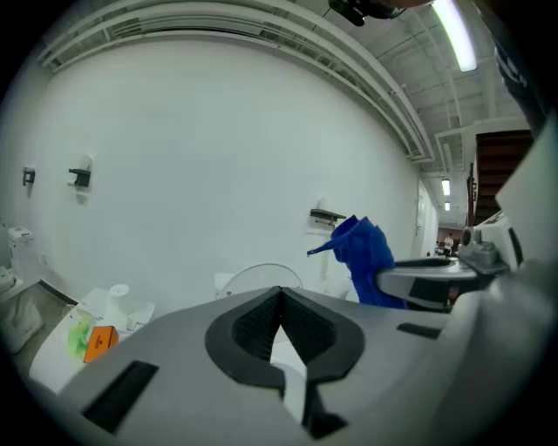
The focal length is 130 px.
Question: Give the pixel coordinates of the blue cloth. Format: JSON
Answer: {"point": [365, 257]}

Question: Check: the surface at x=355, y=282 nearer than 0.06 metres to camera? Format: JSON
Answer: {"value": false}

